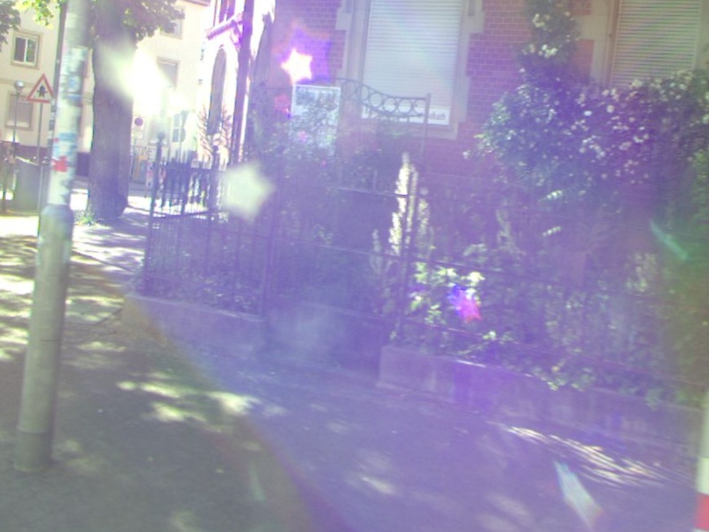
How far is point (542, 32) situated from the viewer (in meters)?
9.15

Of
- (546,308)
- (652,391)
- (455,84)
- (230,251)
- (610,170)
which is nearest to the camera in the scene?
(652,391)

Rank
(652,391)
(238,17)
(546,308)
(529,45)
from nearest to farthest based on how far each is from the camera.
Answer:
(652,391), (546,308), (529,45), (238,17)

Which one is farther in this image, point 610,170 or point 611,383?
point 610,170

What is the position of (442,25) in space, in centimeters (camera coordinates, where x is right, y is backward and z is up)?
(122, -1189, 323)

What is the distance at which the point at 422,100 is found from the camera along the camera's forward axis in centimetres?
1204

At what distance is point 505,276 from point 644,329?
1.03 meters

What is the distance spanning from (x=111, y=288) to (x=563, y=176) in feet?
15.7

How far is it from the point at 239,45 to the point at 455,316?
18570mm

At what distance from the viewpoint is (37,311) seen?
294 inches

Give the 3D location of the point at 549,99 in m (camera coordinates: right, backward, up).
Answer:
(1.97, -8.70, 1.62)

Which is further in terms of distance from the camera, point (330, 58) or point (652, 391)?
point (330, 58)

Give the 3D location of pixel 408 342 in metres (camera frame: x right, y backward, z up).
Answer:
(0.39, -6.32, -0.53)

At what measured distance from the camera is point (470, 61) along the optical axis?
450 inches

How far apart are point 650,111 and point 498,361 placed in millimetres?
2759

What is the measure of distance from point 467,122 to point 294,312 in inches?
238

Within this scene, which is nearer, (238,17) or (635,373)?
(635,373)

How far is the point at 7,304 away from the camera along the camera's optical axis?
767 centimetres

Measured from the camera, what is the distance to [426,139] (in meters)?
9.89

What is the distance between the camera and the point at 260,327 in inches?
247

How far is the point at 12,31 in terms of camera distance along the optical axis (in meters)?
42.1

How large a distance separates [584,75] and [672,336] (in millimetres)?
6185

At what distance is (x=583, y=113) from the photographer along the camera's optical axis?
9011 mm
